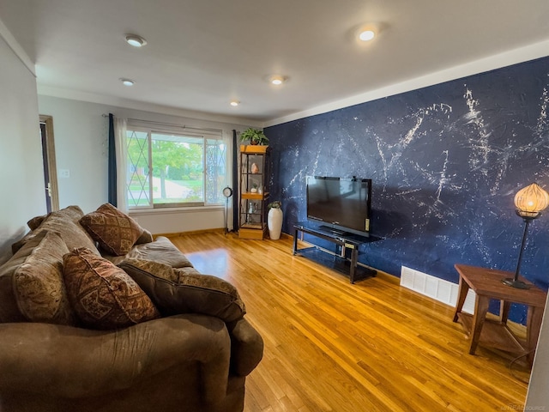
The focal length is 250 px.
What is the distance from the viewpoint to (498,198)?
220 centimetres

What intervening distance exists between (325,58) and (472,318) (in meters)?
2.61

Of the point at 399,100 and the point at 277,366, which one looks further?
the point at 399,100

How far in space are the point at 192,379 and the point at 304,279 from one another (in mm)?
2126

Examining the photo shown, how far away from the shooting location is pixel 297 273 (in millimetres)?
3236

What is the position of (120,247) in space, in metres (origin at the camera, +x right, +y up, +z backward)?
(-1.47, -0.40, -2.39)

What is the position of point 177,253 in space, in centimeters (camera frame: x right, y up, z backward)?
(-95, -47, -247)

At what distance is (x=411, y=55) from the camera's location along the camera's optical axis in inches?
86.4

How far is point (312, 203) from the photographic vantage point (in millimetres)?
3758

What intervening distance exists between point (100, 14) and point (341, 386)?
2.91 m

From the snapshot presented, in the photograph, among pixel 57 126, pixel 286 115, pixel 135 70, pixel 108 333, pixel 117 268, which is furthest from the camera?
pixel 286 115

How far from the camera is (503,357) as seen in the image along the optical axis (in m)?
1.82

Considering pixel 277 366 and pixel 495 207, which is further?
pixel 495 207

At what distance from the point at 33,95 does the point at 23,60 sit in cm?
39

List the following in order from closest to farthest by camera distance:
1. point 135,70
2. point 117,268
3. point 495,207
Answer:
point 117,268
point 495,207
point 135,70

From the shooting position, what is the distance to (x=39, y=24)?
1870mm

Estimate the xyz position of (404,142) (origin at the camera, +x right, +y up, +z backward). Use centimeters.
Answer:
(150, 73, -288)

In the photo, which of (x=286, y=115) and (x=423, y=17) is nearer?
(x=423, y=17)

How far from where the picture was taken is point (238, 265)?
3443 mm

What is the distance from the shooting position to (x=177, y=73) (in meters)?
2.75

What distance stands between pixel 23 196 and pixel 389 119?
3.85 meters

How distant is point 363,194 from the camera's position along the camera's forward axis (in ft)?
9.73

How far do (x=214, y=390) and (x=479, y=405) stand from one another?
1525mm
